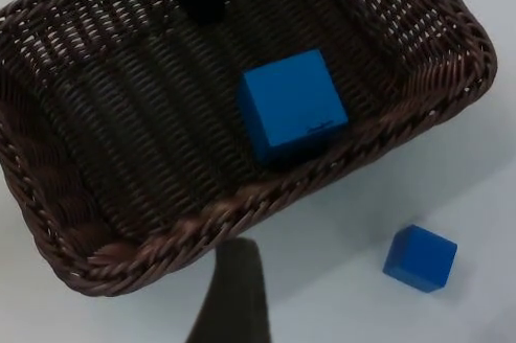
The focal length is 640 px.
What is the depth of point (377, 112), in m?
0.437
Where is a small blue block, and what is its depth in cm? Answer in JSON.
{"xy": [422, 256], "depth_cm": 38.3}
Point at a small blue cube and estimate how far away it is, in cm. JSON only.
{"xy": [289, 101], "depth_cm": 37.8}
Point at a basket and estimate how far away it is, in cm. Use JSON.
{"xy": [101, 94], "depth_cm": 43.8}
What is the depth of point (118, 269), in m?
0.334
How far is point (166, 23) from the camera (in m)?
0.457
